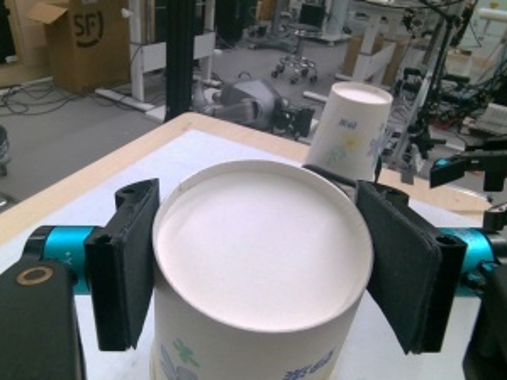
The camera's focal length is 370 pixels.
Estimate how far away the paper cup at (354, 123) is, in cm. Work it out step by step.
Real size ≈ 8.6 cm
Edges: (337, 173), (369, 85)
Apparent size = √((369 − 337)² + (173 − 85)²) = 94 px
Distance from the camera = focal length × real size ÷ apparent size = 370 × 8.6 ÷ 94 = 33.9 cm
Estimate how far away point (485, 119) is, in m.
2.415
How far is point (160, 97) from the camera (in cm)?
243.6
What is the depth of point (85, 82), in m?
2.411
